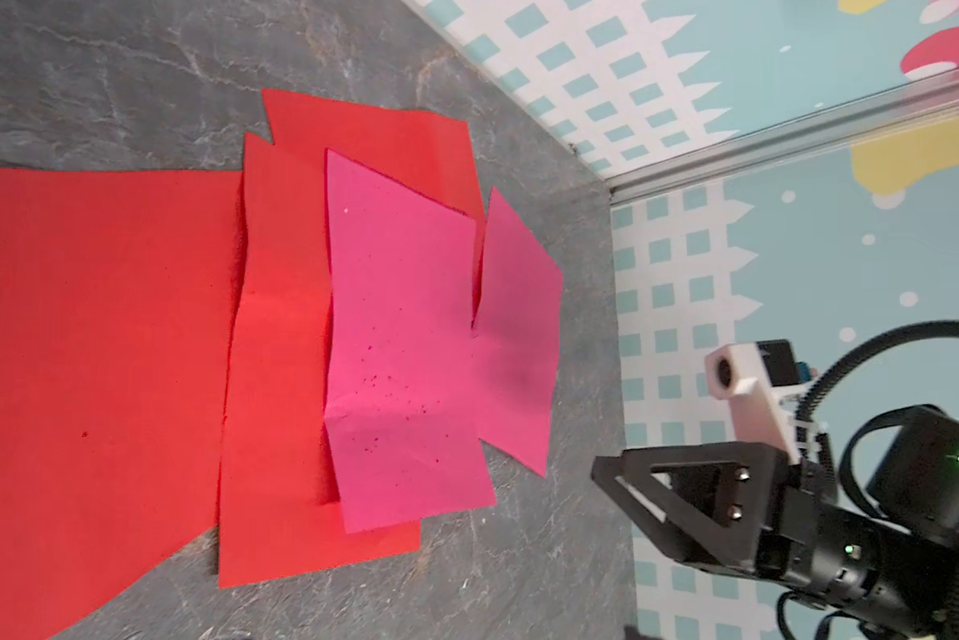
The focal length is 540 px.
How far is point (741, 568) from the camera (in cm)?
30.1
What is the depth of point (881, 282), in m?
0.612
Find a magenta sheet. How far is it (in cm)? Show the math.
Position in the image: (411, 470)
Edges: (391, 180), (414, 519)
Size in the image = √((414 − 391)² + (519 − 180)²) = 340 px
Actual size ≈ 20.7 cm
Distance = focal length × actual size / size in the image = 540 × 20.7 / 340 = 32.9 cm
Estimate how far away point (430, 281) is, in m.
0.387
